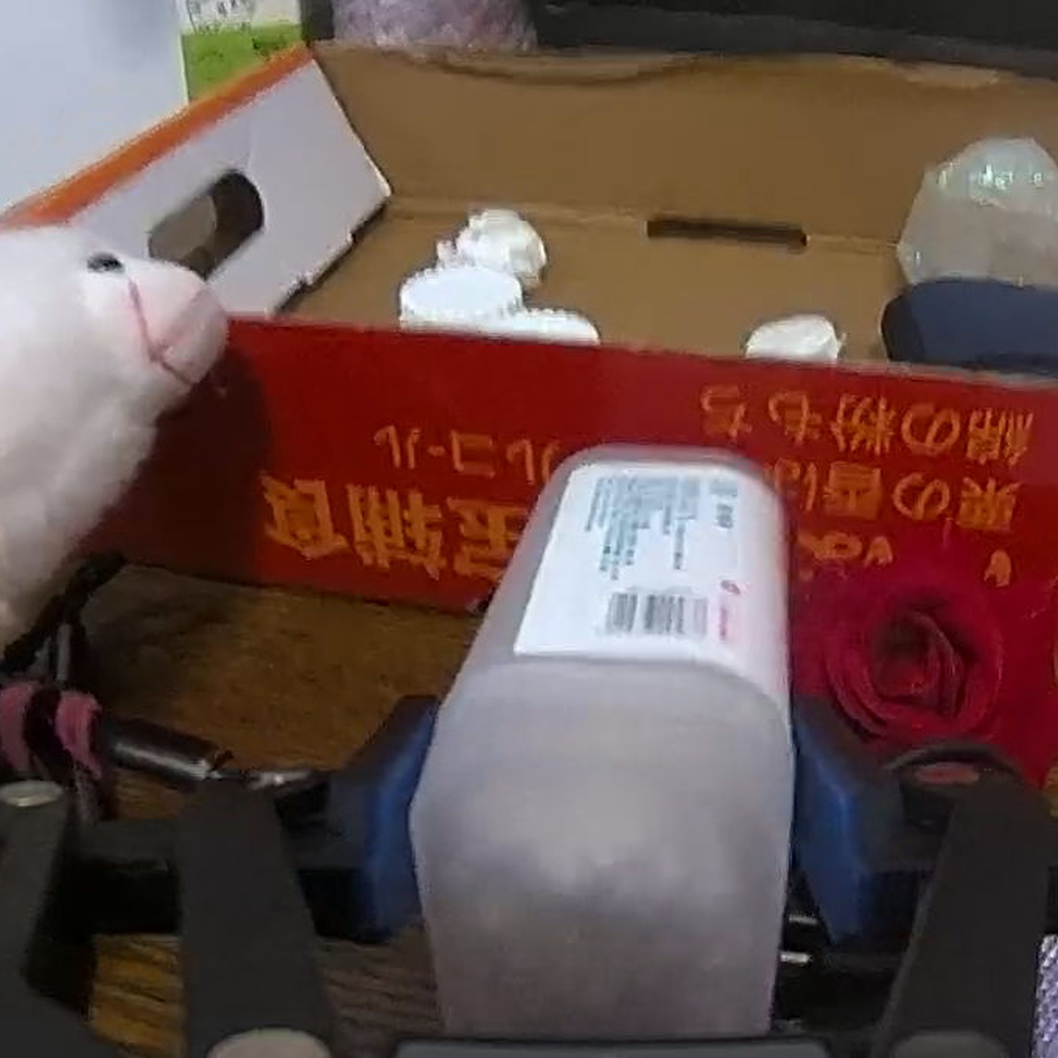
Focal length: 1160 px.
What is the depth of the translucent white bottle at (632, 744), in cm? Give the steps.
Actual size ~ 3.6 cm
Endpoints: (435, 736), (791, 752)
Apparent size = sqrt((791 - 435)**2 + (752 - 736)**2) = 356 px
Distance from the camera = focal length * actual size / apparent size = 1160 * 3.6 / 356 = 11.7 cm
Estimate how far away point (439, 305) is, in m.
0.342
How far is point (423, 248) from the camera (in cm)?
41.9
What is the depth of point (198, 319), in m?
0.188
